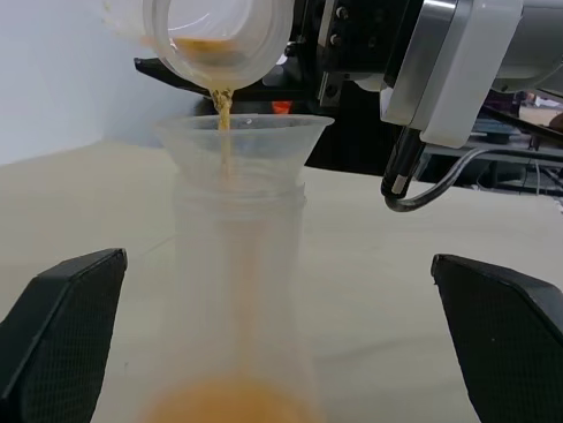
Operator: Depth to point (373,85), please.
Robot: ~188 millimetres
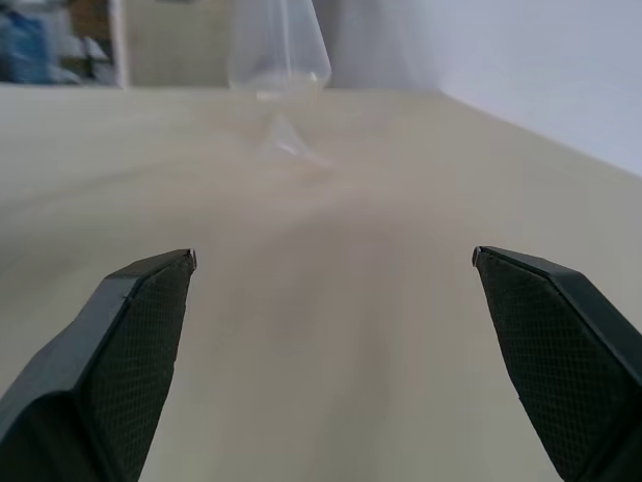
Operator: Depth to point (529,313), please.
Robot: ~79 millimetres
